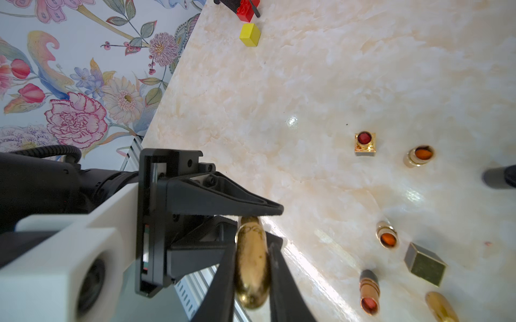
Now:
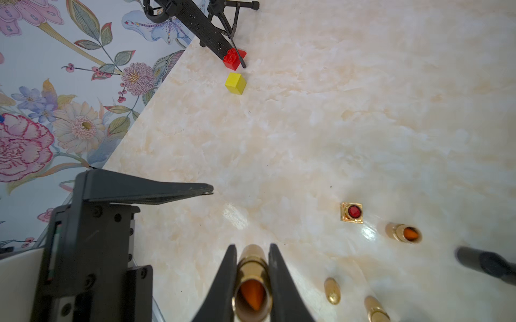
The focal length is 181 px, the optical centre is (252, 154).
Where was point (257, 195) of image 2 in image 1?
[275, 141]
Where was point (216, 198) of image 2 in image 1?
[238, 148]
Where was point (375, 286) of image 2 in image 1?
[388, 212]
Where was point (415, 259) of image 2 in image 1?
[434, 185]
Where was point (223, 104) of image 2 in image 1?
[240, 60]
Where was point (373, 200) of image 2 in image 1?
[391, 131]
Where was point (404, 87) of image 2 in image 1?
[439, 0]
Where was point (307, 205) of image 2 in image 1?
[322, 145]
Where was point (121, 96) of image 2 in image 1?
[151, 68]
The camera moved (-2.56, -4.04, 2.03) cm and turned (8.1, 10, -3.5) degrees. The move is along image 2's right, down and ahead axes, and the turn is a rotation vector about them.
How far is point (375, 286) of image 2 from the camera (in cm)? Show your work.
Match in image 1: (388, 212)
Lens distortion: small, but non-square pixels can throw off triangulation
Estimated depth ≈ 22.3 cm
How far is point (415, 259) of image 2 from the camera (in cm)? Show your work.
Match in image 1: (434, 185)
Lens distortion: small, but non-square pixels can throw off triangulation
Estimated depth ≈ 21.6 cm
